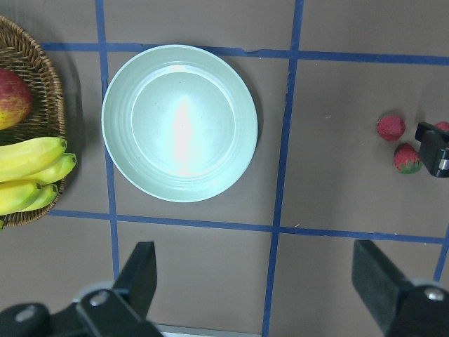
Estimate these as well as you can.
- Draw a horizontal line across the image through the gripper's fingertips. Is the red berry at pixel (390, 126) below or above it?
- above
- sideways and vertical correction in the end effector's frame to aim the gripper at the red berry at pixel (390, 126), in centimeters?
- 17.5cm right and 3.9cm up
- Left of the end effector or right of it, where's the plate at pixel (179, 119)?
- left
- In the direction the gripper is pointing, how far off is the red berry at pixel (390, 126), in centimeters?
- approx. 25.0cm
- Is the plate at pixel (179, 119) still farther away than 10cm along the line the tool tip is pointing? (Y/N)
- Y
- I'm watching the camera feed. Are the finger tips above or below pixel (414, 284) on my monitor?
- above
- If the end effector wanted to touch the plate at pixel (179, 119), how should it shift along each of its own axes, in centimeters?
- 8.4cm left, 4.5cm up and 28.4cm forward
